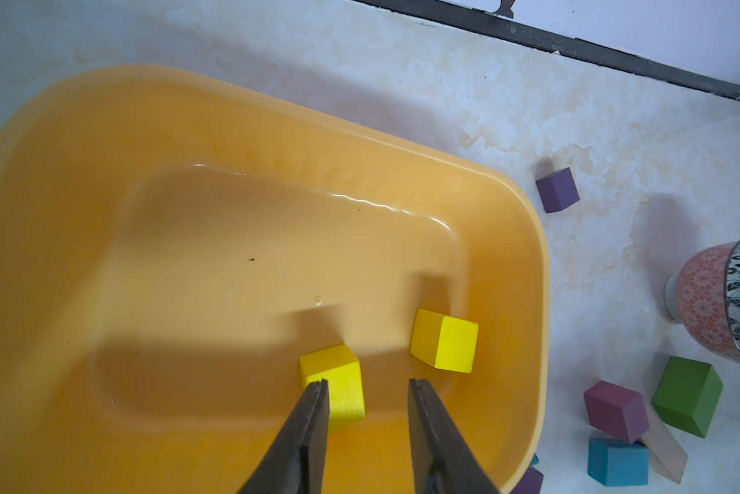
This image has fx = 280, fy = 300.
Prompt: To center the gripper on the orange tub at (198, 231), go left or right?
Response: left

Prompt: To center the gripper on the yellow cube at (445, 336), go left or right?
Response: right

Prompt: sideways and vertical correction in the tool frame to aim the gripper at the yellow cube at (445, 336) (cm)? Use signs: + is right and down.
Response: (4.9, 4.2)

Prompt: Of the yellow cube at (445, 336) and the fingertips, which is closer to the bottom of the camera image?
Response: the fingertips

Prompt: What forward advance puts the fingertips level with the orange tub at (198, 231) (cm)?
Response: 8.1

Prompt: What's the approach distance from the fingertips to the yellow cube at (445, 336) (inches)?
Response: 2.7

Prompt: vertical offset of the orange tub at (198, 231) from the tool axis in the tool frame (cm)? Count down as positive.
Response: -2.0

